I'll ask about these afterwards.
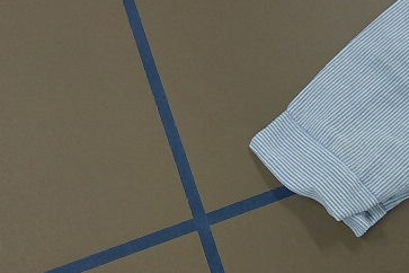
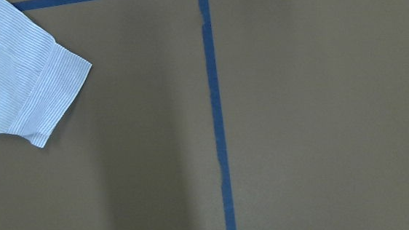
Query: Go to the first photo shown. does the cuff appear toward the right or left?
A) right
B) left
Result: A
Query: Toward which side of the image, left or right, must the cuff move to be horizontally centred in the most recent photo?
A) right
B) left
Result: A
